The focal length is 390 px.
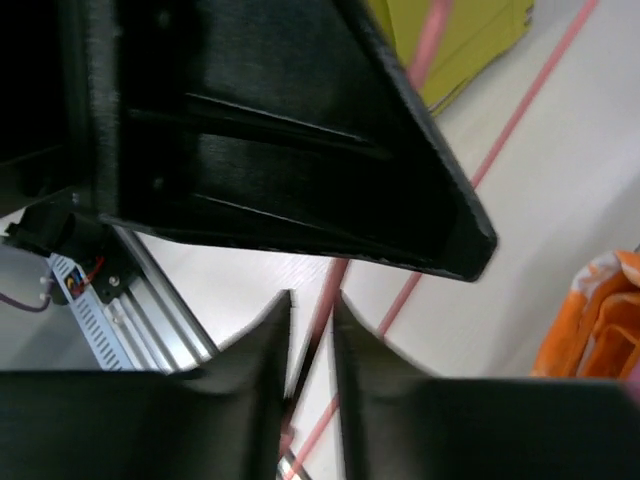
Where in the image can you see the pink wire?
(320, 315)

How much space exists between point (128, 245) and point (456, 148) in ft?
1.499

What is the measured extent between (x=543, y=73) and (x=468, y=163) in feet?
0.436

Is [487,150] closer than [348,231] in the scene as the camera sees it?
No

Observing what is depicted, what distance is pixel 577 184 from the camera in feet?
1.242

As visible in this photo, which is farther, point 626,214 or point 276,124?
point 626,214

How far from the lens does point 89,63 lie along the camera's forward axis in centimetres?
6.1

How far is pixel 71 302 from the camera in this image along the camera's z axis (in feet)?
1.851

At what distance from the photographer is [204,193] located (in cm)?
8.2

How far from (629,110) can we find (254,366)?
470mm

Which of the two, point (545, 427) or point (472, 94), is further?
point (472, 94)

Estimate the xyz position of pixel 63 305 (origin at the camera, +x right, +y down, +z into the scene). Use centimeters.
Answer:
(-37.7, 9.1, 57.0)

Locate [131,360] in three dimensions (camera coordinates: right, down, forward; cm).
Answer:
(-23.8, 14.8, 49.2)

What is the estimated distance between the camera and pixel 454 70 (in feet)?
1.330

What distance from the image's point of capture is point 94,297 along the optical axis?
54.8 centimetres

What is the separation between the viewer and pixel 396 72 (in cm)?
6.7

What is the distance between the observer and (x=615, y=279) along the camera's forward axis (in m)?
0.226

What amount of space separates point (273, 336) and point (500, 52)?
458 millimetres
